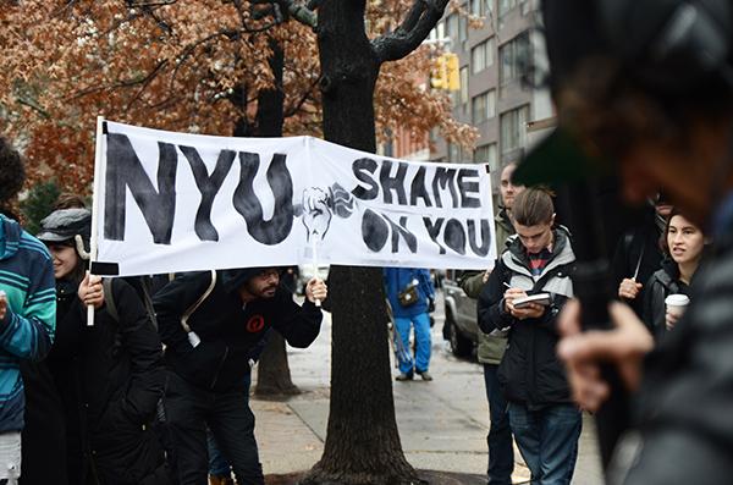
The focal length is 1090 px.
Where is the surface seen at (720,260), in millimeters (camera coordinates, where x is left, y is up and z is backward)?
(-417, -22, -1286)

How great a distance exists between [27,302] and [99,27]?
26.3 ft

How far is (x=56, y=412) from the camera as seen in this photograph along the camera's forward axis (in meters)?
5.14

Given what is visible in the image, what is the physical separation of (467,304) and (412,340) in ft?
3.69

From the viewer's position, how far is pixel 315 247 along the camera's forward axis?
659 centimetres

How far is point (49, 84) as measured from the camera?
14.3 meters

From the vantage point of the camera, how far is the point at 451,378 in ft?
47.1

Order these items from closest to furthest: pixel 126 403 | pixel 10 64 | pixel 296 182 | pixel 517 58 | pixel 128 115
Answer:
1. pixel 517 58
2. pixel 126 403
3. pixel 296 182
4. pixel 10 64
5. pixel 128 115

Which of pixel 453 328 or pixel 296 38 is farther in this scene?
pixel 453 328

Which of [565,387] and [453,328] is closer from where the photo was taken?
[565,387]

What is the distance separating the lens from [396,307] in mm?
13398

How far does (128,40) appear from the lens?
11992 millimetres

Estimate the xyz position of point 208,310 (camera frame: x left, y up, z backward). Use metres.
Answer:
(0.90, -0.39, -6.24)

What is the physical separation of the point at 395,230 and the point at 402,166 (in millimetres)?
427

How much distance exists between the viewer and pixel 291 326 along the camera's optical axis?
650 cm

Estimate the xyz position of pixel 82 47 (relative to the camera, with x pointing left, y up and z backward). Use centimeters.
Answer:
(313, 215, -1204)

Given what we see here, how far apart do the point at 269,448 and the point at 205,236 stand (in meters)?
3.51

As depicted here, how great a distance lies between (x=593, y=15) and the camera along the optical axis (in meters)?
1.45

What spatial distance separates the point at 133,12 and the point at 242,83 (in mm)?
1426

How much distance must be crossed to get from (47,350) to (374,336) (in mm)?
3314

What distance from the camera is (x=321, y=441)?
9.52 metres

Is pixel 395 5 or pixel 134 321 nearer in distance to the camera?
pixel 134 321

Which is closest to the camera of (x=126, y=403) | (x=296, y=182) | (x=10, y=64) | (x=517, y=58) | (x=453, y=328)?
(x=517, y=58)
